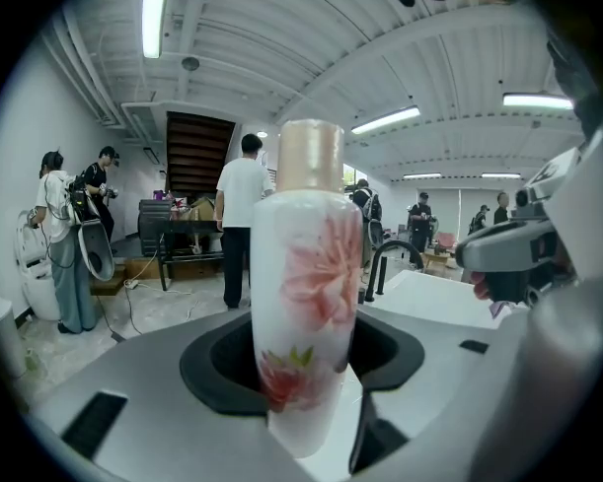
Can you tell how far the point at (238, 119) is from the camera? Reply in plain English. Its depth is about 2.06 m.
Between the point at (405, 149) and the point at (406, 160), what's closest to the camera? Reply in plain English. The closer one is the point at (405, 149).
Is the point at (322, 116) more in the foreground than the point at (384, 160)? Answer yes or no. Yes.
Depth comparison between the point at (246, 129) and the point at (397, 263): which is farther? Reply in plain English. The point at (397, 263), I'd say.
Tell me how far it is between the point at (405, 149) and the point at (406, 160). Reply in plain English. roughly 0.74 m
